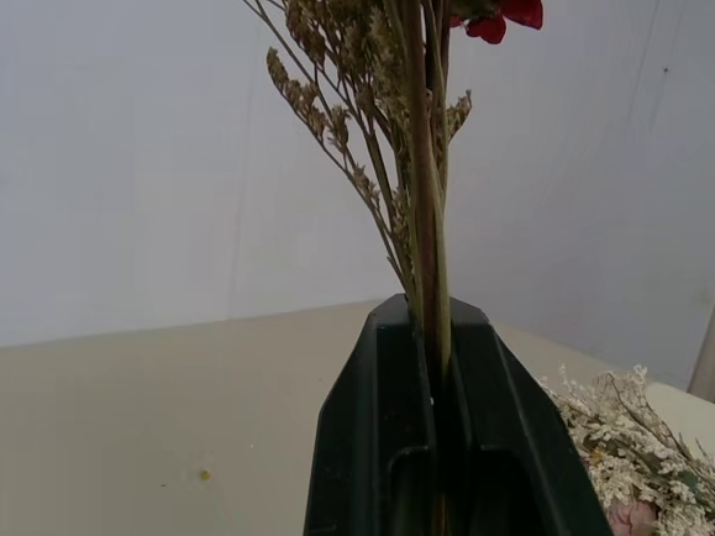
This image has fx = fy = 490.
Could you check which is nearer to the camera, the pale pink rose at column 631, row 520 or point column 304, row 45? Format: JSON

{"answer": "point column 304, row 45"}

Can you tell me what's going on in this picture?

A dark gripper holds a few dried flower stems upright over a pale surface, with a bunch of whitish dried flowers lying at the lower right and a plain light wall behind.

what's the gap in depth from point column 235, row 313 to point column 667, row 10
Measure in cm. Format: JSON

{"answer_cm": 37.5}

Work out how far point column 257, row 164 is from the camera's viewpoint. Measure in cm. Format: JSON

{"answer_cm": 58.6}

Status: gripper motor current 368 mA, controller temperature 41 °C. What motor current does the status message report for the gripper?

368 mA

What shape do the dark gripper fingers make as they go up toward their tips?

Tapered, narrowing toward the top

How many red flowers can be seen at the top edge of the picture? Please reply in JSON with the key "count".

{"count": 1}

